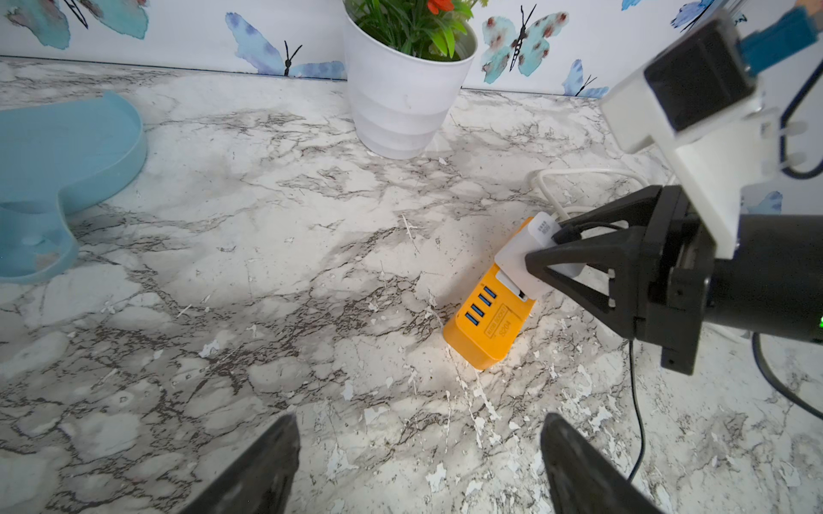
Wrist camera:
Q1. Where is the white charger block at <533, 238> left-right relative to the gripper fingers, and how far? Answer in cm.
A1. 8.7 to the right

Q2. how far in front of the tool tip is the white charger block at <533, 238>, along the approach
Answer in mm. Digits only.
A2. 135

